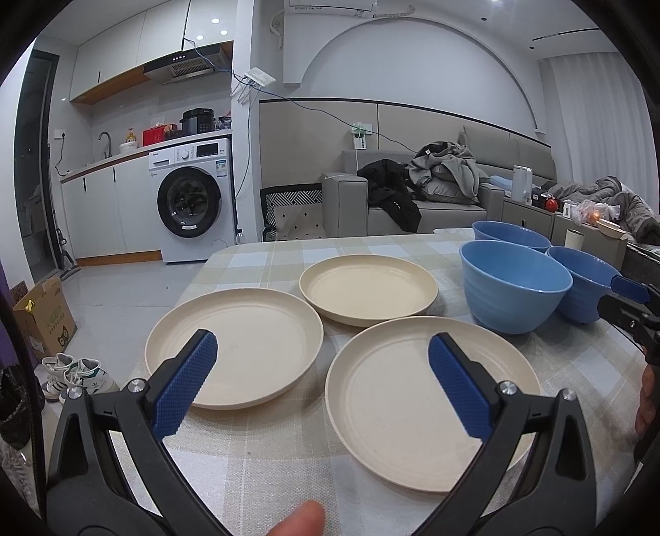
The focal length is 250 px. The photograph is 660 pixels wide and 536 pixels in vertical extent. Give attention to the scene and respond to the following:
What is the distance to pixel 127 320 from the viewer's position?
1340mm

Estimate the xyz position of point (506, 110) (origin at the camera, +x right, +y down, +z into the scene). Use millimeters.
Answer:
(2684, -2159, 2341)

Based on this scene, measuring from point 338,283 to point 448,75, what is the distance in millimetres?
3273

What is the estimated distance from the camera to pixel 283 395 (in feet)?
0.831

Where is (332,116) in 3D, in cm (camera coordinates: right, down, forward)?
(15.2, -147.5, 226.1)

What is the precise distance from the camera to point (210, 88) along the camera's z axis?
2.105m

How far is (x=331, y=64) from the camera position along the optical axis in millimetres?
2078

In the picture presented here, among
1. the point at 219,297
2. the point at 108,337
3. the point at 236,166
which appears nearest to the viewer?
the point at 219,297

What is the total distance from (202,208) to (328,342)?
6.839 feet

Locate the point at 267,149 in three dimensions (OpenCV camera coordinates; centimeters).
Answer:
(-49.8, -114.0, 233.8)

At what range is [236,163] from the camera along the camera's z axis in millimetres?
1897

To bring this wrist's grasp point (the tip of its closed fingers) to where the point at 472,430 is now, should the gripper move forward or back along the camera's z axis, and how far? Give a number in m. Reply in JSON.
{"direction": "back", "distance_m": 0.069}

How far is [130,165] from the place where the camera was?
1.830 m

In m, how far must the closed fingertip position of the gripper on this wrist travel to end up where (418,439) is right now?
0.164

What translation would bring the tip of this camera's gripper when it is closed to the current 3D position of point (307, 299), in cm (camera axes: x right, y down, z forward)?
(-1.7, 2.5, 28.8)

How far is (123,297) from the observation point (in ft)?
5.339

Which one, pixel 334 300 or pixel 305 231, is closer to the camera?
pixel 334 300

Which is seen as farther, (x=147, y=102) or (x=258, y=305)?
(x=147, y=102)

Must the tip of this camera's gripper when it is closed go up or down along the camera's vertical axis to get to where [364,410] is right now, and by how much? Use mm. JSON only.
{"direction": "down", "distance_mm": 111}

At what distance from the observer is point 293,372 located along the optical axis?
0.930ft

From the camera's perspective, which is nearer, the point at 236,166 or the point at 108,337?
the point at 108,337

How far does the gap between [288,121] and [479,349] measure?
8.385 feet

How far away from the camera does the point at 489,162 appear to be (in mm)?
2557

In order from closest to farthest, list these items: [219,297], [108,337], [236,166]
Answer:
[219,297], [108,337], [236,166]

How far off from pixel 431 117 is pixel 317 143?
1.361 metres

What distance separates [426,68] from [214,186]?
8.880 feet

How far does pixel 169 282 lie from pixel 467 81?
403.4 cm
